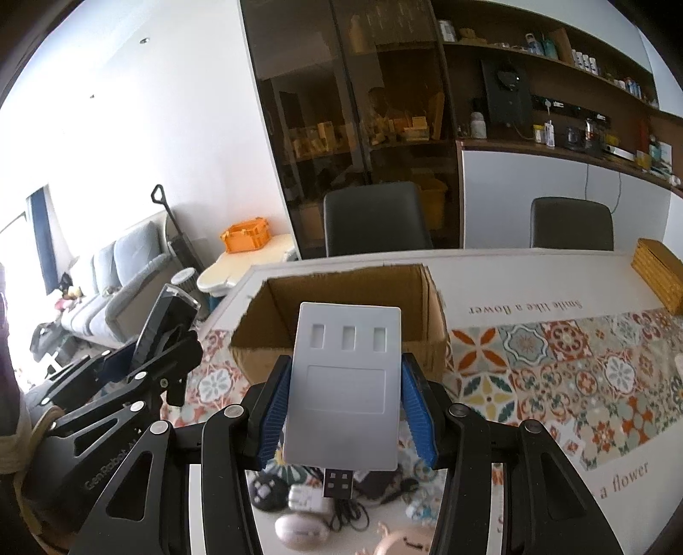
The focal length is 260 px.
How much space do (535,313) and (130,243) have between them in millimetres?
2679

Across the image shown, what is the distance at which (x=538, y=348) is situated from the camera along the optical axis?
0.35 meters

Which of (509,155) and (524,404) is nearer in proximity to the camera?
(524,404)

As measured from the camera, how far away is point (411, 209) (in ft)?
3.02

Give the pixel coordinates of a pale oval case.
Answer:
(301, 532)

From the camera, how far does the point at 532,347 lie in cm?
35.6

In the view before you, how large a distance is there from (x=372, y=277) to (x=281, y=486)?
0.963 feet

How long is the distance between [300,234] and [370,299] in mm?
1095

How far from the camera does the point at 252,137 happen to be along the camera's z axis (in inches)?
54.27

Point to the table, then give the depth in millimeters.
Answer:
(534, 282), 487 millimeters

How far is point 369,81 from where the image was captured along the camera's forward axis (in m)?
0.88

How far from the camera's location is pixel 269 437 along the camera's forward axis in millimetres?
77

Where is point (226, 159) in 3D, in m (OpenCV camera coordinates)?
(-0.799, -0.906, 1.478)

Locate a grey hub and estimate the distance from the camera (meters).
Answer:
(346, 384), 0.107 meters

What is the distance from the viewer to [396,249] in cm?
96.9

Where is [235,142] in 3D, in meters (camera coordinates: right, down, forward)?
(-0.719, -0.990, 1.405)

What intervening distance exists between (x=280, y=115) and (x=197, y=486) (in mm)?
1383

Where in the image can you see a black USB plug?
(340, 483)

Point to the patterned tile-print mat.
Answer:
(576, 363)

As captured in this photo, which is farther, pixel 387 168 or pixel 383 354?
pixel 387 168

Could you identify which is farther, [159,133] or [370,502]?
[159,133]

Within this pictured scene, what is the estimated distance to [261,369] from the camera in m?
0.27
